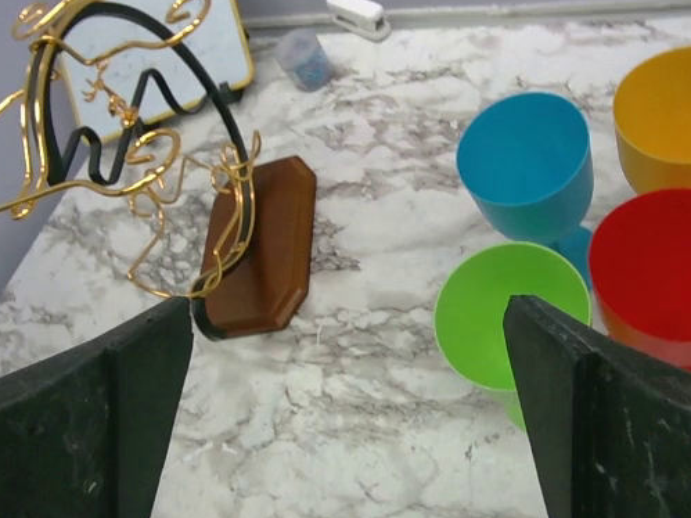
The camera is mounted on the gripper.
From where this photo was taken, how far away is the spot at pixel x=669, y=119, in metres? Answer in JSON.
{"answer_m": 0.330}
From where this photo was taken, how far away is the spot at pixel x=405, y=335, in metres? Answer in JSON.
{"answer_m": 0.490}
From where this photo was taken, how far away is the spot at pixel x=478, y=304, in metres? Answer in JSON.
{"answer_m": 0.317}
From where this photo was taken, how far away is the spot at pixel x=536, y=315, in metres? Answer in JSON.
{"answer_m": 0.125}
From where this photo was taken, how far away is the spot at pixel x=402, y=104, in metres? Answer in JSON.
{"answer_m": 0.619}
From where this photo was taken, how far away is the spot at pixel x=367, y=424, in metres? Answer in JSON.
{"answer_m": 0.469}
